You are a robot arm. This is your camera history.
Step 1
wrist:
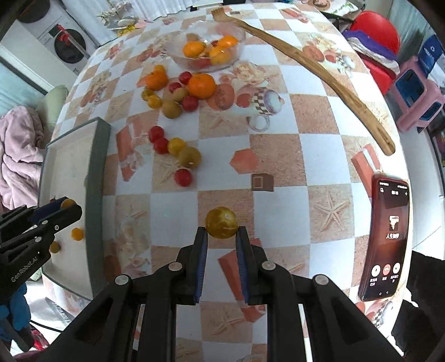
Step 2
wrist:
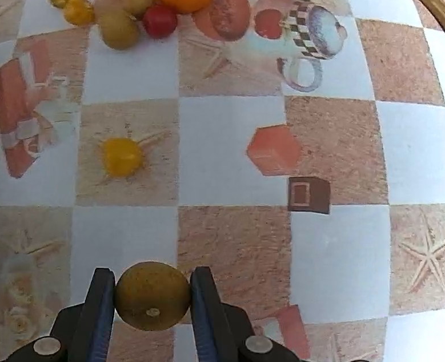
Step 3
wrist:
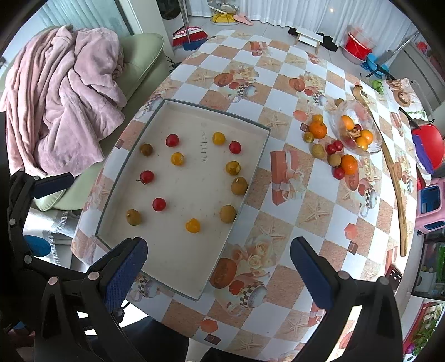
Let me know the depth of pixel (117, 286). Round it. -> Approx. 6 cm
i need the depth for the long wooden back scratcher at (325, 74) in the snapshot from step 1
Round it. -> Approx. 21 cm
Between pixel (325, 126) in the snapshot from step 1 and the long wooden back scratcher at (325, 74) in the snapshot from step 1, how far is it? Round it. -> Approx. 10 cm
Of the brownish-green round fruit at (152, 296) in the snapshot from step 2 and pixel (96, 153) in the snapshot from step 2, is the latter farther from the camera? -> Yes
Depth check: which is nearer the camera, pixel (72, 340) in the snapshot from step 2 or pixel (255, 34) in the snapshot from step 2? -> Pixel (72, 340) in the snapshot from step 2
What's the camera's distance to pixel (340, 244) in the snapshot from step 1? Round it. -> Approx. 16 cm
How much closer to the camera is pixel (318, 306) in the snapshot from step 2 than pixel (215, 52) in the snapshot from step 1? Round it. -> 3 cm
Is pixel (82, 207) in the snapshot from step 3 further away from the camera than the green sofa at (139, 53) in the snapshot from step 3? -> Yes
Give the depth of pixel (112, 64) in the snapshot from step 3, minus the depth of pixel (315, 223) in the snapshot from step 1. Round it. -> 22 cm
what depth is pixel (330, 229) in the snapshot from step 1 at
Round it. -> Approx. 17 cm
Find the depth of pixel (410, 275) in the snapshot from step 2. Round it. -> Approx. 19 cm
